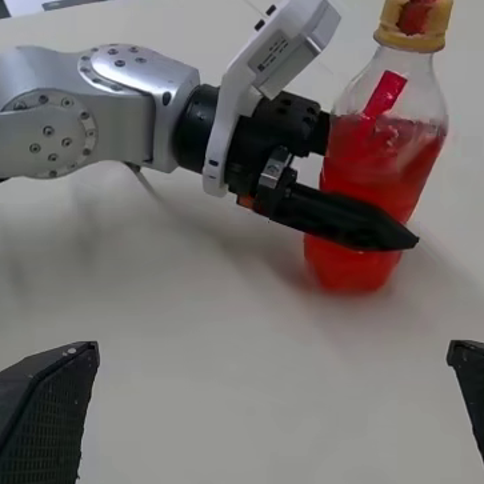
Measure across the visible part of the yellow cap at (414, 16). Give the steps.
Physical size ≈ 2.8 cm
Edge pixels: (382, 10), (448, 23)
Size in pixels = √((448 − 382)² + (23 − 10)²) = 67 px
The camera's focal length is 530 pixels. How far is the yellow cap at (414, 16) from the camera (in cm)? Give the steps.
Depth = focal length × physical size / size in pixels = 530 × 2.8 / 67 = 22.1 cm
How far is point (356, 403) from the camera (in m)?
0.267
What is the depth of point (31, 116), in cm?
26.3
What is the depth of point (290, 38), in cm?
23.6
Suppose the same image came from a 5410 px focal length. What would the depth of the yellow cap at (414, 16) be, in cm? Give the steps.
Depth = focal length × physical size / size in pixels = 5410 × 2.8 / 67 = 226.1 cm
